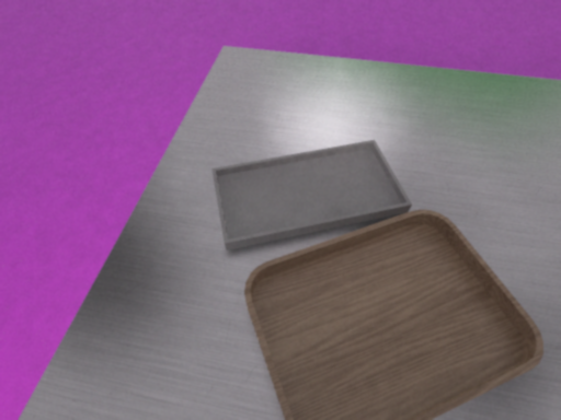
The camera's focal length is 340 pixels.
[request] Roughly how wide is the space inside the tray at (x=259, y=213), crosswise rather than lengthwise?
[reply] 3.9 inches
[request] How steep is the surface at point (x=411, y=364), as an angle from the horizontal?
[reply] 0 degrees
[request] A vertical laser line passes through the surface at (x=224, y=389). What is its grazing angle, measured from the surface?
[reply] 90 degrees
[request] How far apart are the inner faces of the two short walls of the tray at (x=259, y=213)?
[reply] 8.0 inches
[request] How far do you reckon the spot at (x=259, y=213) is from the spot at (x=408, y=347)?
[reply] 7.9 inches
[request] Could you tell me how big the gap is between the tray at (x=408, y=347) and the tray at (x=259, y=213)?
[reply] 0.5 inches
